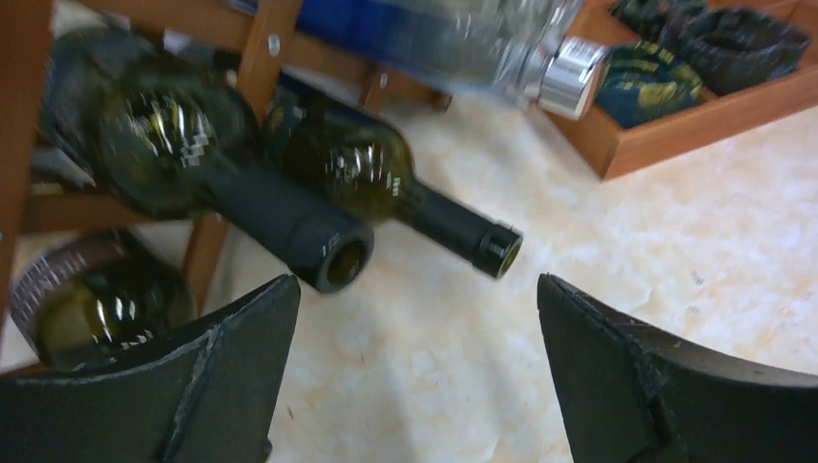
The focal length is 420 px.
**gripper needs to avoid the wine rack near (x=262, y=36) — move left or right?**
Right

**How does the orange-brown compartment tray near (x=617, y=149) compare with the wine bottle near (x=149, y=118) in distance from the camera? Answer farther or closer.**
Farther

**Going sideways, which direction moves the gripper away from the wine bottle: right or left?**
Right

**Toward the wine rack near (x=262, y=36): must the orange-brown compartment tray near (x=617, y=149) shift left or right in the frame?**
Left

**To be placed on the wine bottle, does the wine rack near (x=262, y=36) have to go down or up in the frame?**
Down

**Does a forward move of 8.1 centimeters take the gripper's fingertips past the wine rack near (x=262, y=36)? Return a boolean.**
False

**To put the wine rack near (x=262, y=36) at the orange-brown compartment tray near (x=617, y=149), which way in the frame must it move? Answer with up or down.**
Down

